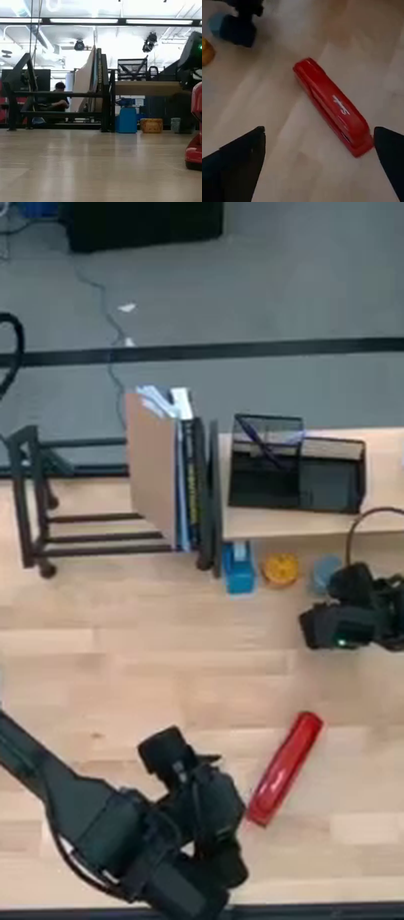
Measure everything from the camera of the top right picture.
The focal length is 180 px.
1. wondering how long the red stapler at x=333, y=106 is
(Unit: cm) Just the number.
17.9
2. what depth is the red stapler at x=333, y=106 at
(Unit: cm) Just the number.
26.2
